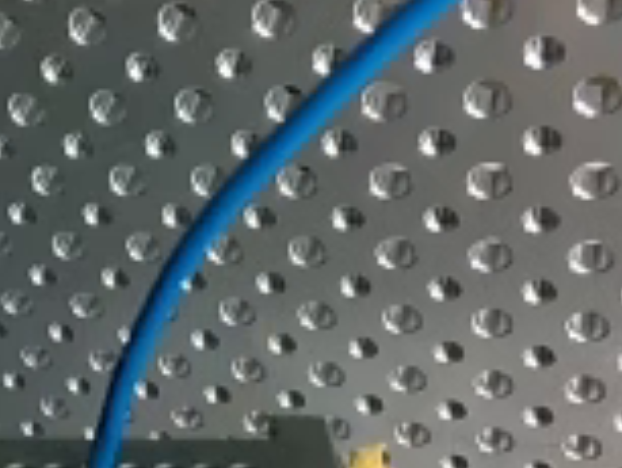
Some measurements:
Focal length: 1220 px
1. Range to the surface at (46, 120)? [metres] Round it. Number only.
0.28
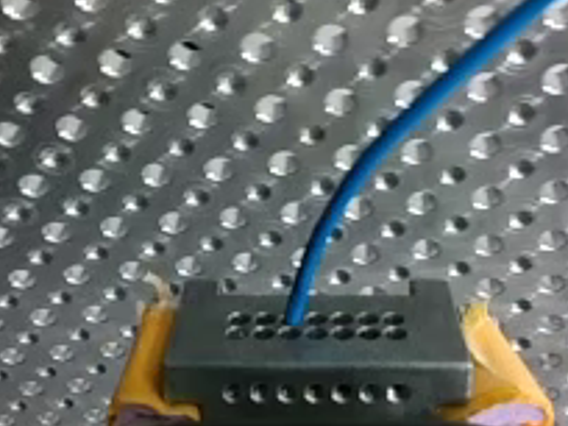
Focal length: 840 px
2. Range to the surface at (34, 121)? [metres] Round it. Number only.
0.25
